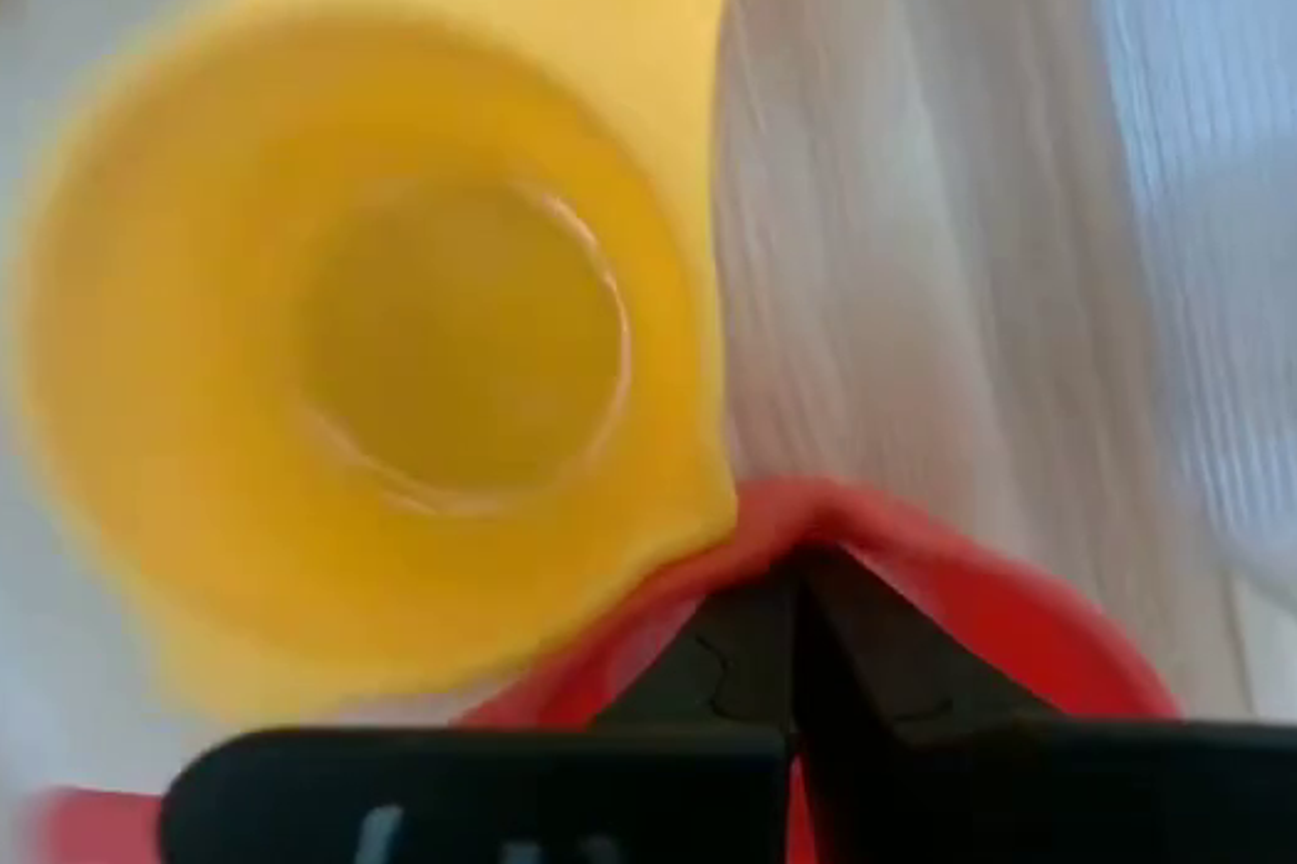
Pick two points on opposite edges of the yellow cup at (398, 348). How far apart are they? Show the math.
True size ≈ 11.5 cm
Edge pixels: (10, 356), (718, 342)
Size in pixels = √((718 − 10)² + (356 − 342)²) = 708 px
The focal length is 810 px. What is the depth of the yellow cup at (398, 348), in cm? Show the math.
Distance = focal length × true size / size in pixels = 810 × 11.5 / 708 = 13.2 cm
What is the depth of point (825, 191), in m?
0.130
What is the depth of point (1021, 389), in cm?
13.5
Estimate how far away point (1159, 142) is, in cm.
13.0
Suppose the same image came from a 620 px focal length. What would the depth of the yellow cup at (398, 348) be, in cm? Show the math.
Distance = focal length × true size / size in pixels = 620 × 11.5 / 708 = 10.1 cm
